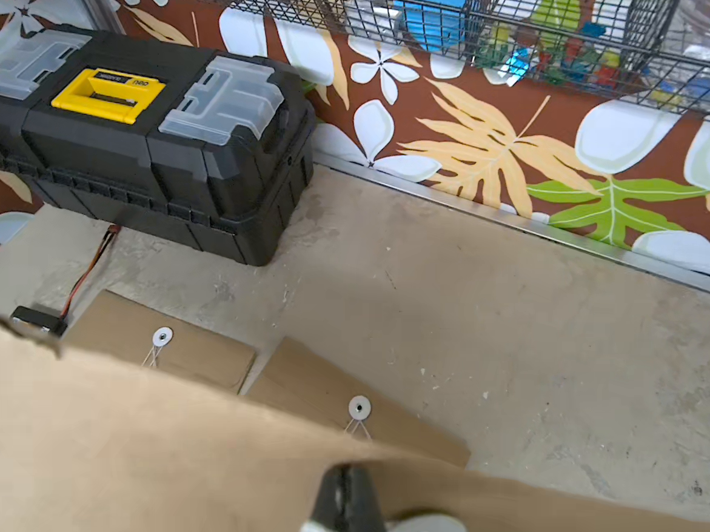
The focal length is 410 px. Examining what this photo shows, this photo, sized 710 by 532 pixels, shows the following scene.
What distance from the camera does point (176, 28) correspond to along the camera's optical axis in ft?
2.041

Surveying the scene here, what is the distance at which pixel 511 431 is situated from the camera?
0.441 m

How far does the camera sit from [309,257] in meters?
0.560

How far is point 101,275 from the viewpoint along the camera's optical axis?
1.811 ft

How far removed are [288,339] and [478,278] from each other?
10.03 inches

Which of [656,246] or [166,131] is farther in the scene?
[656,246]

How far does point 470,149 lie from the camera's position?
0.564 meters

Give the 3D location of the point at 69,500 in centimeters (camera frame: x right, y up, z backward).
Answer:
(-6.1, -4.6, -8.5)

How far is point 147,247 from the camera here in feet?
1.883

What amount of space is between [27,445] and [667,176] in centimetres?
59.7

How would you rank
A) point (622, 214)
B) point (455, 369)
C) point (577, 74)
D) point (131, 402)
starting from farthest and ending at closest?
point (622, 214) → point (455, 369) → point (577, 74) → point (131, 402)

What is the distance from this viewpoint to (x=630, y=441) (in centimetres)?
43.5

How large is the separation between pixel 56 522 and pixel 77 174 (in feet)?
1.688

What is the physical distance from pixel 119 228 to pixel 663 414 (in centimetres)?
71.8

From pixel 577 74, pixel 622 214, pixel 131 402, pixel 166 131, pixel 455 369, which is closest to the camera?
pixel 131 402

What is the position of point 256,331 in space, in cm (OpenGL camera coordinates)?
(-12.4, -7.6, -50.6)

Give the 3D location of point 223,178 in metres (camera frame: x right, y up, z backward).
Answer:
(-0.136, 0.084, -0.412)

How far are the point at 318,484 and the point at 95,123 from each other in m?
0.486

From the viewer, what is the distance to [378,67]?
1.736 ft

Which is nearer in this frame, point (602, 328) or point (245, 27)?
point (602, 328)

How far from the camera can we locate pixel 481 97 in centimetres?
50.1

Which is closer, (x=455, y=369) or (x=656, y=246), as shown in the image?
(x=455, y=369)

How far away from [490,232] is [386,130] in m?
0.203
